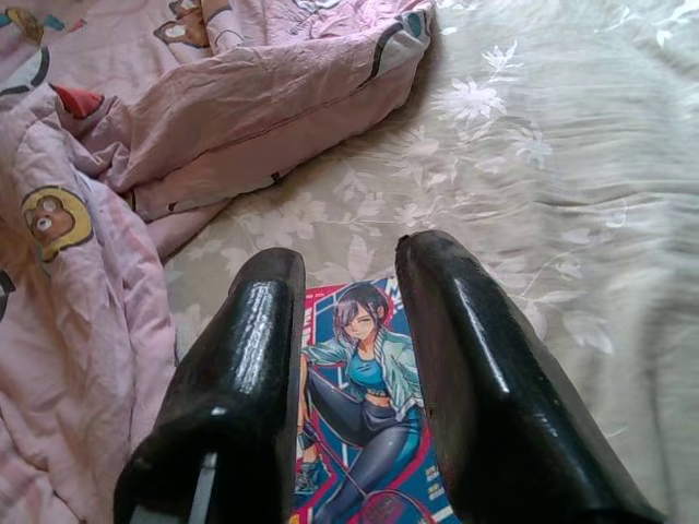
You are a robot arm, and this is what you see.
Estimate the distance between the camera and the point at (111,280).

Its depth is about 0.348 m.

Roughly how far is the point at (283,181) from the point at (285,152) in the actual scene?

Best guess: 0.031 m.

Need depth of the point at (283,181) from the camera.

Estimated at 0.468 m.

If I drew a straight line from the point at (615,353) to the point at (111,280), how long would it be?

Somewhere around 0.386 m.

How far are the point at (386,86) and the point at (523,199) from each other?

They're about 0.200 m apart.

